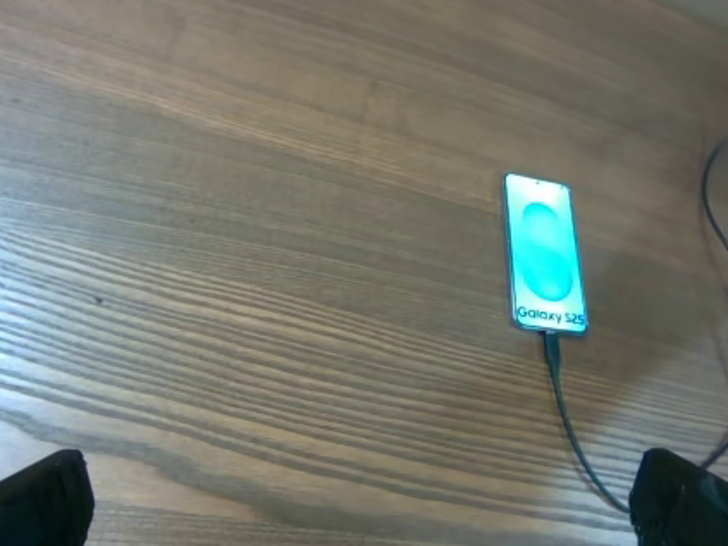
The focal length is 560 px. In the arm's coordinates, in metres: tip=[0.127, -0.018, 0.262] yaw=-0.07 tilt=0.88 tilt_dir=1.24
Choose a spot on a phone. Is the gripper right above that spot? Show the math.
Phone: at (542, 240)
Where the gripper would land: (223, 499)
Error right in the picture ≈ 0.252 m
Error up in the picture ≈ 0.218 m
Picture right, in the arm's axes = (cos(yaw), sin(yaw)) = (cos(-0.07), sin(-0.07)) = (0.998, -0.070)
Picture up, in the arm's axes = (-sin(yaw), cos(yaw)) = (0.070, 0.998)
Move = error right × picture right + error up × picture up = 0.252 × (0.998, -0.070) + 0.218 × (0.070, 0.998) = (0.267, 0.200) m
New position = tip + move = (0.127, -0.018) + (0.267, 0.200) = (0.394, 0.182) m
Length of the move = √(0.267² + 0.200²) = 0.334 m
Lined up (within 0.02 m)? 0.334 ≥ 0.02, so no
